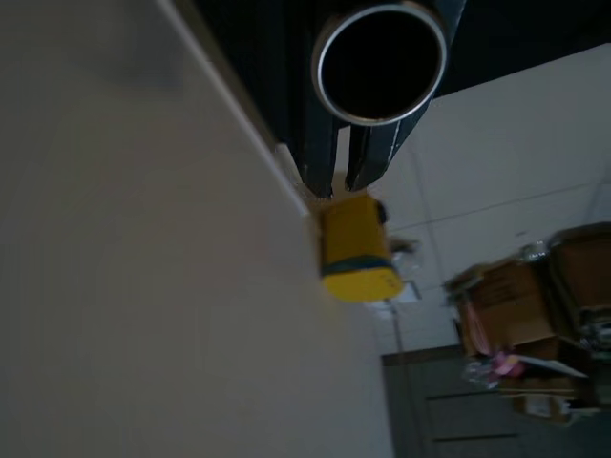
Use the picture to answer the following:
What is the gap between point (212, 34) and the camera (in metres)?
0.77

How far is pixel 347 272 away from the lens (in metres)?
1.04

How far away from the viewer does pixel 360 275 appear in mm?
1036

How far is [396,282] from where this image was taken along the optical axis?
1.07 m

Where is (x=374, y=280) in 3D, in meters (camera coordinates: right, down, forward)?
(0.194, 0.134, 1.053)

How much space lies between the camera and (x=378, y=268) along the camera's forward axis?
1011 mm

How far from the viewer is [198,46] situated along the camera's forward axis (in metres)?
0.71

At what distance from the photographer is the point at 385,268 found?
1.01 meters

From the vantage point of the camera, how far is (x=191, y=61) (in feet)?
2.33

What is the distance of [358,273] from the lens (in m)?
1.03
